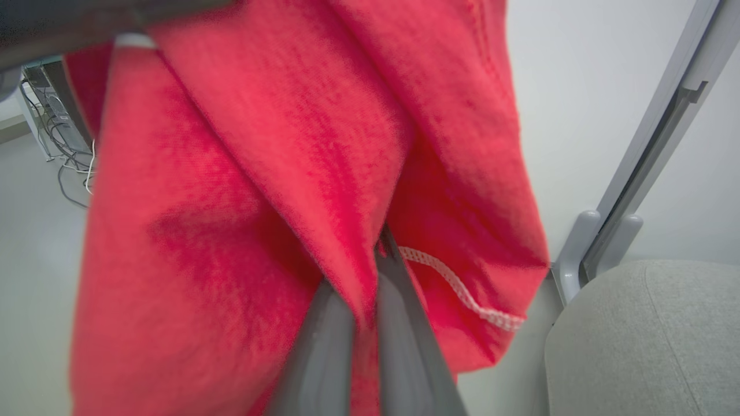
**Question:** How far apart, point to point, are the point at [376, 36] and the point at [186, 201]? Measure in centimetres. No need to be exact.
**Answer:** 6 centimetres

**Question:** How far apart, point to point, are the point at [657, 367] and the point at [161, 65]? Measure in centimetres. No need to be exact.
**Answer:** 41 centimetres

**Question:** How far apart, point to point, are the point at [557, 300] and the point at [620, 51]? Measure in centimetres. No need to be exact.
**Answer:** 54 centimetres

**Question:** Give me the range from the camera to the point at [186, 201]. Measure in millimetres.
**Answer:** 69 millimetres

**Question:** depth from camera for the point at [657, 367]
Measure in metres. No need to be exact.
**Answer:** 0.25 metres

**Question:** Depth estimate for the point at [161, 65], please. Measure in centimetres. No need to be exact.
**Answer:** 7 centimetres

